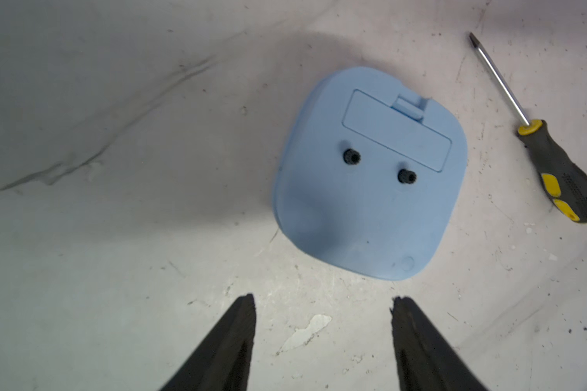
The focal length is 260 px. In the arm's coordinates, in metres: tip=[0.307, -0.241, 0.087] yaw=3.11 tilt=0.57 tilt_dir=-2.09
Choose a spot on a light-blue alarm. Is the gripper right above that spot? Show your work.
Light-blue alarm: pixel (369, 192)
Where the gripper would land: (296, 257)
Offset right in the picture ≈ 0.027 m
Offset up in the picture ≈ 0.038 m
Picture right, in the arm's axes = (cos(yaw), sin(yaw)) = (cos(3.11), sin(3.11)) = (-1.000, 0.032)
Picture up, in the arm's axes = (-sin(yaw), cos(yaw)) = (-0.032, -1.000)
Move = offset right · picture right + offset up · picture up = 0.027 · (-1.000, 0.032) + 0.038 · (-0.032, -1.000) = (-0.028, -0.037) m
Target = tip + move = (0.307, -0.241) + (-0.028, -0.037) = (0.279, -0.278) m
Length of the move = √((-0.028)² + (-0.037)²) = 0.046 m
Lined up (within 0.02 m)? 0.046 ≥ 0.02, so no
